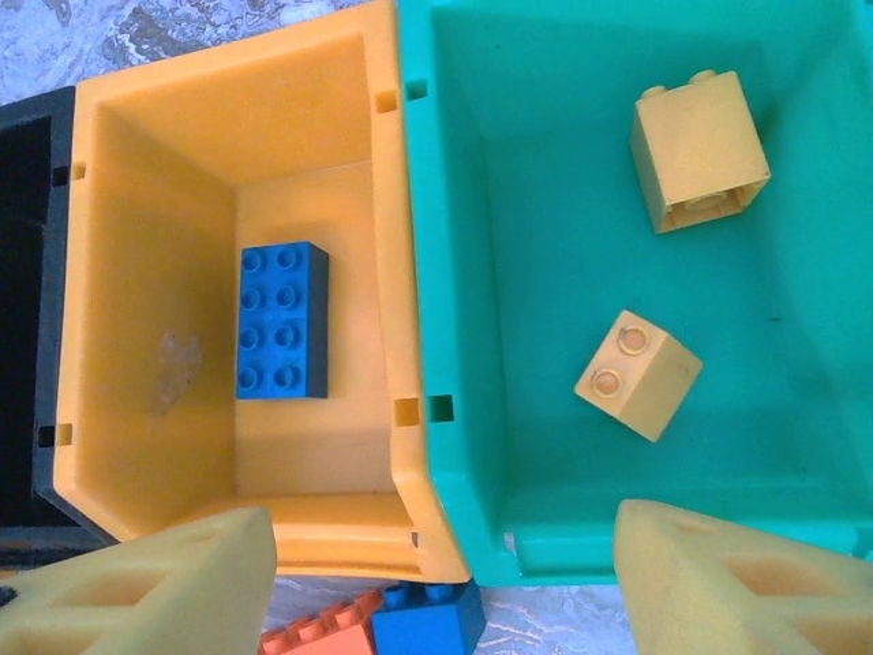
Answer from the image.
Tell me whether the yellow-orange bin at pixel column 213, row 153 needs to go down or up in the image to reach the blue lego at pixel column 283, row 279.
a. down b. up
a. down

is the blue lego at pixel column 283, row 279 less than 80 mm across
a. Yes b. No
a. Yes

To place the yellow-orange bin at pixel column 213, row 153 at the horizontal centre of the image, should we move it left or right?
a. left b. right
b. right

